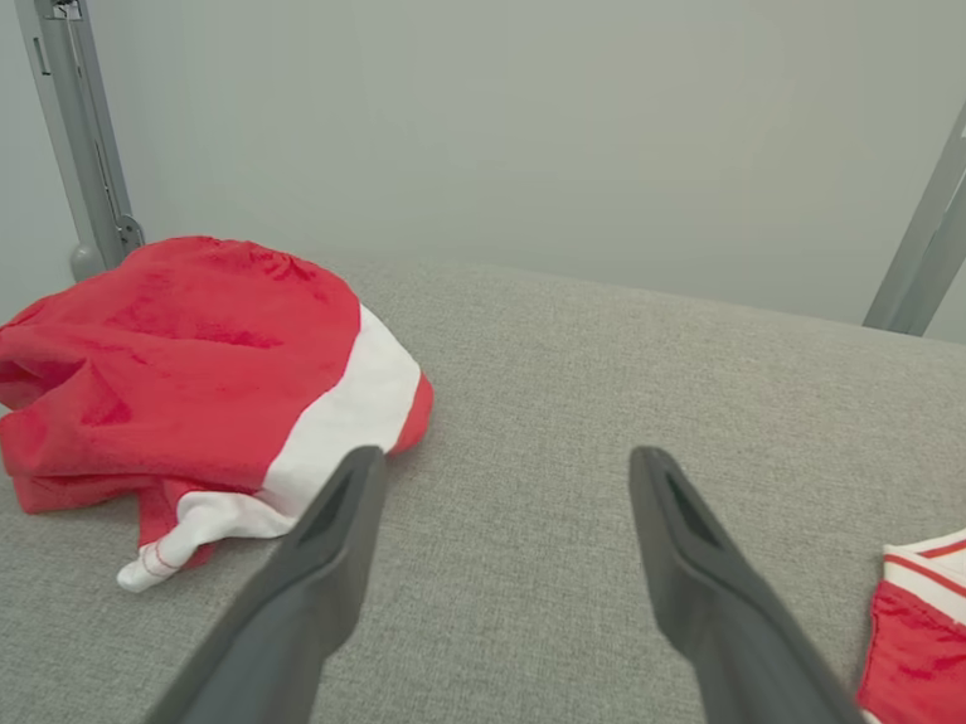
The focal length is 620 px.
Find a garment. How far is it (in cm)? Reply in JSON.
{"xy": [197, 378], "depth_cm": 24.7}
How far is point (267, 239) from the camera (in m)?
0.809
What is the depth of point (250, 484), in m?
0.218
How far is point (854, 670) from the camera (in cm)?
19.9
